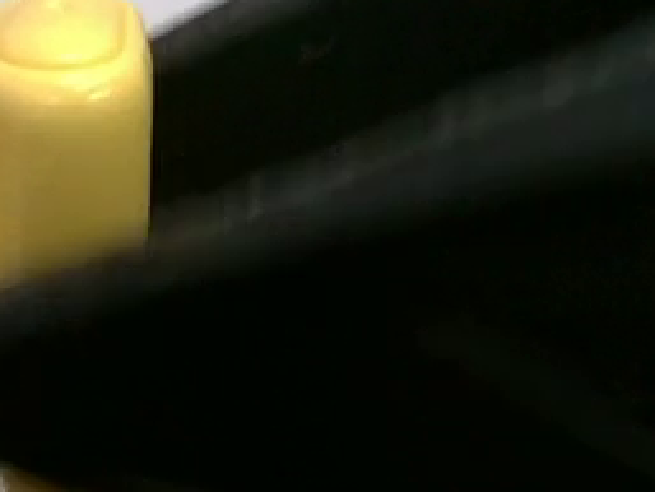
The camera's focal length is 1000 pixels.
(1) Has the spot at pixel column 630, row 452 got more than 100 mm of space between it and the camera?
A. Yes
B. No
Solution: B
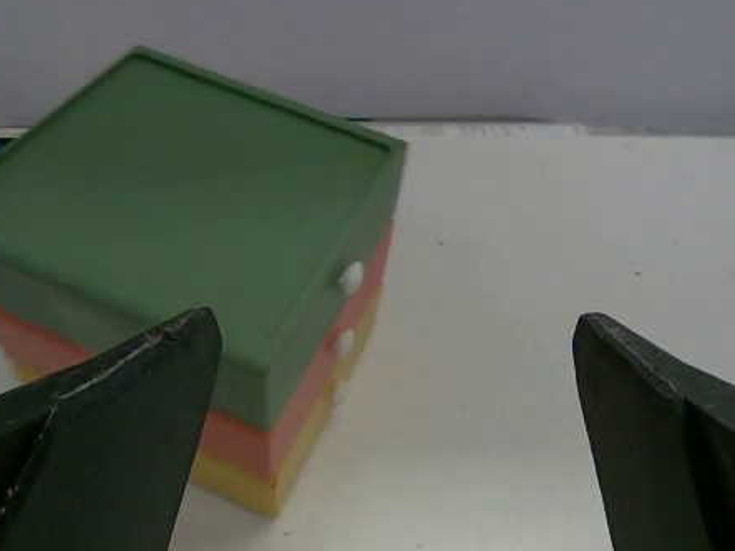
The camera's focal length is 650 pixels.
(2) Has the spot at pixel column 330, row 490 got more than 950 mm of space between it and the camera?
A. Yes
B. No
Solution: B
